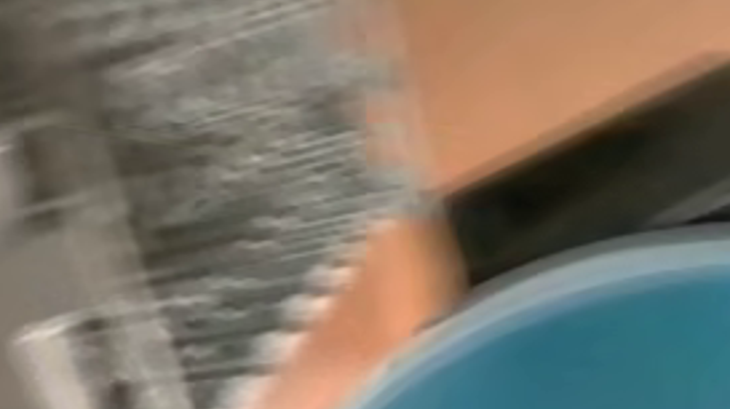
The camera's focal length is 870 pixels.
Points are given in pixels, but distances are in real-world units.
- est. distance the spot at pixel column 348, row 220 to the spot at pixel column 383, row 308: 19.7 cm.
- real distance the spot at pixel column 258, row 62 to the spot at pixel column 148, row 359: 37.3 cm.
- the spot at pixel column 258, row 62 depth (from camera): 64.6 cm.
- which nearer the spot at pixel column 73, row 402 or the spot at pixel column 383, row 308: The spot at pixel column 73, row 402.
- the spot at pixel column 506, row 4 camera range: 83.4 cm.
